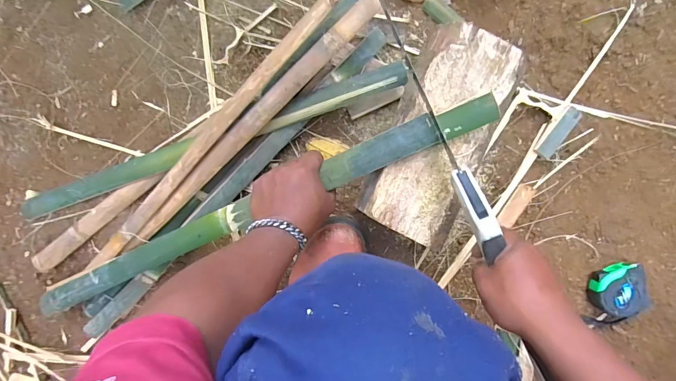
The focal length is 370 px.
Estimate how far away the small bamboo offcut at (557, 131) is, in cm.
54.2
